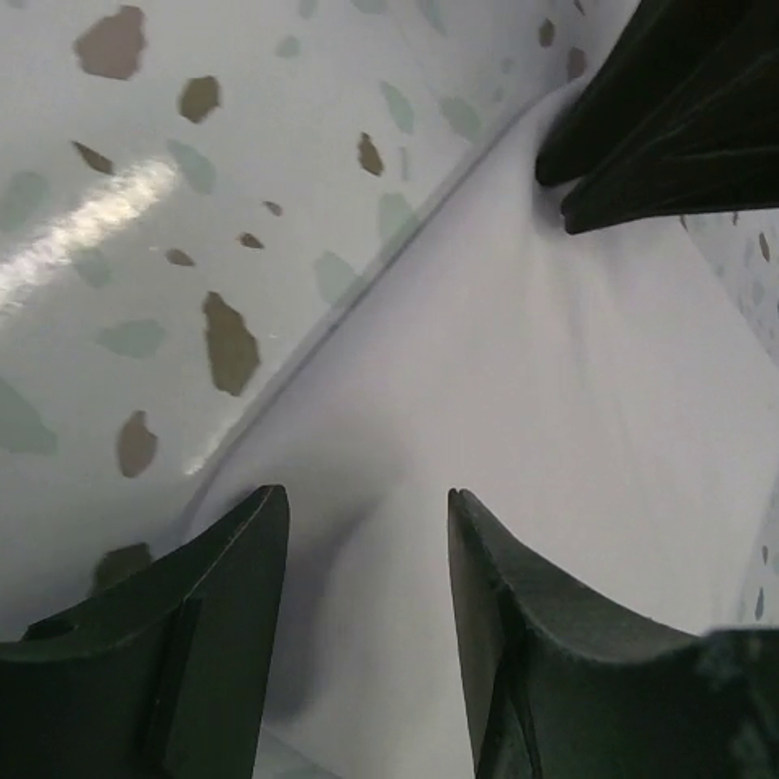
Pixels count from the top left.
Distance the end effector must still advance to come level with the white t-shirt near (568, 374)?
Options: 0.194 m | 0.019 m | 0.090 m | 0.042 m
0.090 m
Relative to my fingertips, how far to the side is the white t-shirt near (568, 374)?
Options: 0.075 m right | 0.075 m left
0.075 m right
